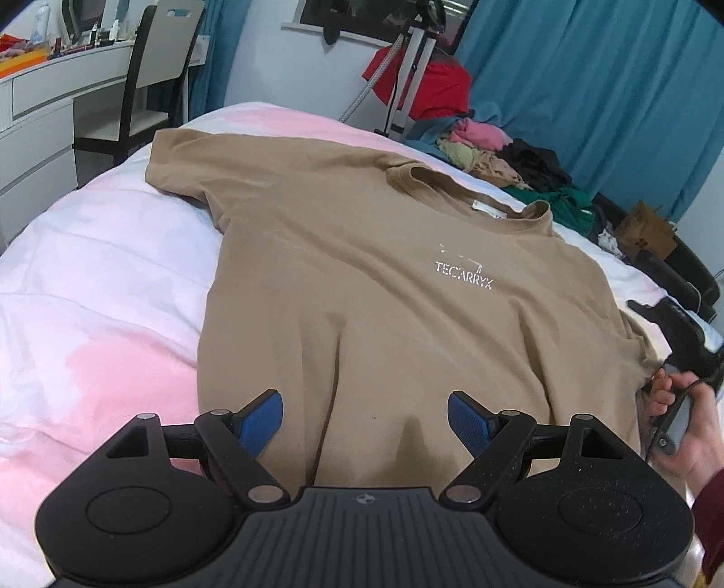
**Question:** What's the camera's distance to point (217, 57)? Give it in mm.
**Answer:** 1172mm.

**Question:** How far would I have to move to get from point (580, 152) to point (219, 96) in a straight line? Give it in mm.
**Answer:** 1852mm.

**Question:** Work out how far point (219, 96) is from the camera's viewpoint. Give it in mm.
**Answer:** 1340mm.

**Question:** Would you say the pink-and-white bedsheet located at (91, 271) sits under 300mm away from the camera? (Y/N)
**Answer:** Y.

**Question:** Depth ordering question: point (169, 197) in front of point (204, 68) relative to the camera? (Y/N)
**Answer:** Y.

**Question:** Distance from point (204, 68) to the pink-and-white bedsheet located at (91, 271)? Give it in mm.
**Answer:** 1639mm.

